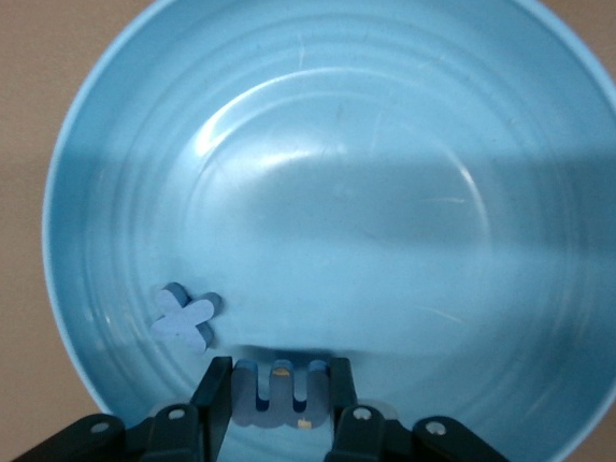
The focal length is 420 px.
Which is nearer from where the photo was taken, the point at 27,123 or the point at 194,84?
the point at 194,84

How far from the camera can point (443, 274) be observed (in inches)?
6.01

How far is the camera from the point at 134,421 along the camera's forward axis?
0.518ft

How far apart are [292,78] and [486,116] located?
2.63 inches

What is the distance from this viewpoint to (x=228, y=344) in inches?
6.61

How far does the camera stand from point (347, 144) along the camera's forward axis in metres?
0.15

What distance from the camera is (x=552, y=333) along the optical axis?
0.470 feet

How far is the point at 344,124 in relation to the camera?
14.8 centimetres

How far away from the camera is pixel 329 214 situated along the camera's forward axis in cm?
15.4

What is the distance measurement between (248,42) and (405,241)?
0.09 meters

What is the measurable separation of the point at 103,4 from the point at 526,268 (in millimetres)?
183

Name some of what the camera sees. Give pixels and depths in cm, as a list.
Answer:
- blue plate (388, 191): 15.0 cm
- small blue x-shaped letter (184, 318): 16.1 cm
- blue three-pronged letter (278, 401): 14.5 cm

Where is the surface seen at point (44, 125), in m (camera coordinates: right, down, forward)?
(-0.107, -0.043, 0.168)

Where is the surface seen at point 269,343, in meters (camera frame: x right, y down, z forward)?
(-0.015, 0.045, 0.166)

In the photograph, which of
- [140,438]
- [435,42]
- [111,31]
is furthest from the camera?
[111,31]

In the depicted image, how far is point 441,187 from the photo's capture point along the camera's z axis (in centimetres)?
14.7

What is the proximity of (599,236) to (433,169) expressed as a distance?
0.183ft

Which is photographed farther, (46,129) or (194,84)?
(46,129)
